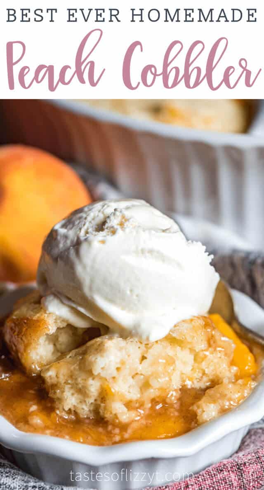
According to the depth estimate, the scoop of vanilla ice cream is 30.7 cm from the camera.
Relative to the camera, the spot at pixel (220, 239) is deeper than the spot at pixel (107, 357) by 16.1 cm.
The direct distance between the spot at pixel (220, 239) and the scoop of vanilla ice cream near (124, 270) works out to 15.8 cm.
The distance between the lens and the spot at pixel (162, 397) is 30.3 cm.
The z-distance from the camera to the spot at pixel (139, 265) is 30.8 cm.
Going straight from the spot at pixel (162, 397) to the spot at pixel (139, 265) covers 4.6 cm.
